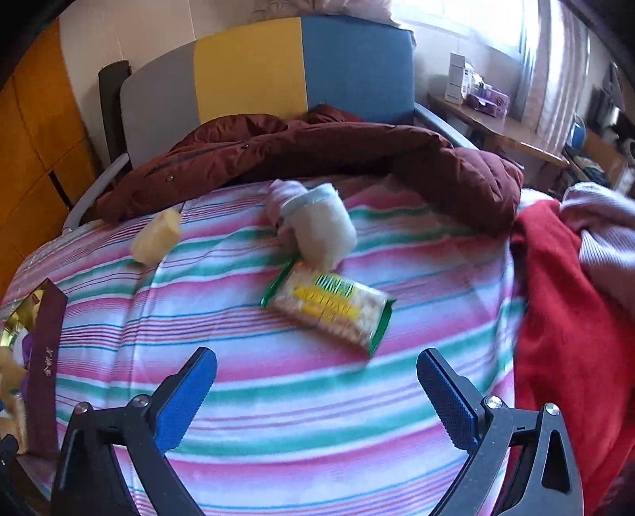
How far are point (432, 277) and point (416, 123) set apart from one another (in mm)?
733

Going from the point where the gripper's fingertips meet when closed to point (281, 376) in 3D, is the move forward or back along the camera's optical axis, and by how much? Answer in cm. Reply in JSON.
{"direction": "forward", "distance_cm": 5.5}

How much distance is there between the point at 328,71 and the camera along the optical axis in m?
0.574

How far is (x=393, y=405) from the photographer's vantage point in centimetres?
16.6

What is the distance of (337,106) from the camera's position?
658mm

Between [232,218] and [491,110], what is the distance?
1139mm

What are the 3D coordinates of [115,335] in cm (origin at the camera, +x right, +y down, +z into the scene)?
(-23.9, 6.8, 21.1)

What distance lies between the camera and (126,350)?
0.191 meters

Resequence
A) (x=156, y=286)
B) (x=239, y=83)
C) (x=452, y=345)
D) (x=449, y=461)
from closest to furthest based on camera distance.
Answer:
(x=449, y=461)
(x=452, y=345)
(x=156, y=286)
(x=239, y=83)

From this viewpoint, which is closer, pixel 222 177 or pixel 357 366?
pixel 357 366

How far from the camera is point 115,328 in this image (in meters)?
0.216

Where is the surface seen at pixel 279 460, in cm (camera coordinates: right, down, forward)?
(-2.8, 13.5, 14.3)

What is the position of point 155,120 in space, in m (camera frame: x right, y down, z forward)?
(-0.605, -0.591, 0.622)

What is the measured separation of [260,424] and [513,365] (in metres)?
0.226

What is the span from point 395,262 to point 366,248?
0.117ft

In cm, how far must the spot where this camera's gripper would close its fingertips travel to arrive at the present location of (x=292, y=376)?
7.3

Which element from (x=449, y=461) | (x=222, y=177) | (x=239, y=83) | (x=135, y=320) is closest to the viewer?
(x=449, y=461)

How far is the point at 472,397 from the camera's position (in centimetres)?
6.5

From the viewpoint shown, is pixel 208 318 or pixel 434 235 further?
pixel 434 235

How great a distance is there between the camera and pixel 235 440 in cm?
15.1

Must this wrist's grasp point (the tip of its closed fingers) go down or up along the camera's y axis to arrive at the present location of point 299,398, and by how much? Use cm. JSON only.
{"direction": "down", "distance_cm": 5.7}

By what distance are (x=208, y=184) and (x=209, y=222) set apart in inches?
2.88

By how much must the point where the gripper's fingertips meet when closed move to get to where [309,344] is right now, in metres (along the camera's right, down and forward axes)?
(-0.007, 0.019, 0.072)

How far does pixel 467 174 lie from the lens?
220 millimetres

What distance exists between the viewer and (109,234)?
0.313 meters

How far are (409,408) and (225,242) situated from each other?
0.838ft

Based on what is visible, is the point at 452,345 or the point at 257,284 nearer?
the point at 452,345
